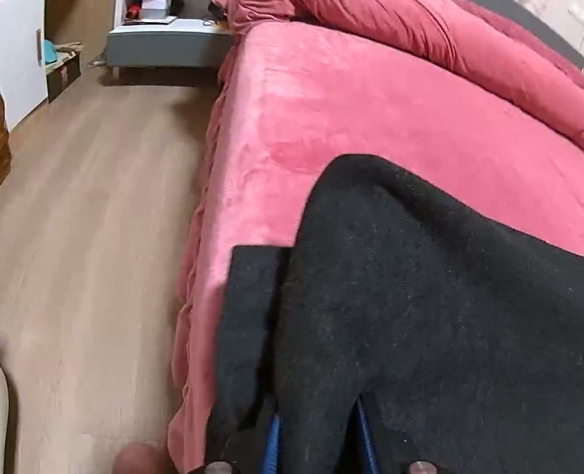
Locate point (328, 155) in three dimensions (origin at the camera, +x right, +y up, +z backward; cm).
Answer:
(3.1, 7.2, -30.2)

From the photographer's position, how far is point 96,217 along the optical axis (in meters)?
0.79

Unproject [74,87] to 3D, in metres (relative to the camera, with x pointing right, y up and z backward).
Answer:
(-0.951, 0.712, -1.236)

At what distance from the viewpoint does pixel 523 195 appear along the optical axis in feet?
1.18

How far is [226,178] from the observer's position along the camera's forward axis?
0.917 ft

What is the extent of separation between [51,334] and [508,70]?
115.4cm

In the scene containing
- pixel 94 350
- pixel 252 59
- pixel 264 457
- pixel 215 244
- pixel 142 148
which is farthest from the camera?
pixel 142 148

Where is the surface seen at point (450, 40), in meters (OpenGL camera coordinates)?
(0.330, 0.457, -0.638)

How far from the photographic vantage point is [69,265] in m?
0.68

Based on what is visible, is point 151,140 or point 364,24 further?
point 151,140

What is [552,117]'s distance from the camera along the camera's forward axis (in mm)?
720

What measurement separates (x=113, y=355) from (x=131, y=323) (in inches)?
2.98

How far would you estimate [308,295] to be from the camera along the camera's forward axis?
128 mm

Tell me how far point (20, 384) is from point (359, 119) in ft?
2.34

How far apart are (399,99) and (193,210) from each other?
23.03 inches

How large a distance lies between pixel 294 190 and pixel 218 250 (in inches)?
2.93

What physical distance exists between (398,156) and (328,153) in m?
0.08

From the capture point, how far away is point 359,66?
50.4 cm

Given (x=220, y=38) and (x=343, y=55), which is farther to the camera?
(x=220, y=38)

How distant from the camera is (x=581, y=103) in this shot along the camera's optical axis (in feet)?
2.29

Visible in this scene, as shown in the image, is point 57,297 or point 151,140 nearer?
point 57,297

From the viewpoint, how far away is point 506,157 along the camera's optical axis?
427 millimetres

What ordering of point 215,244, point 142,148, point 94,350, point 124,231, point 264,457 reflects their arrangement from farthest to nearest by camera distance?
point 142,148 > point 124,231 > point 94,350 > point 215,244 > point 264,457
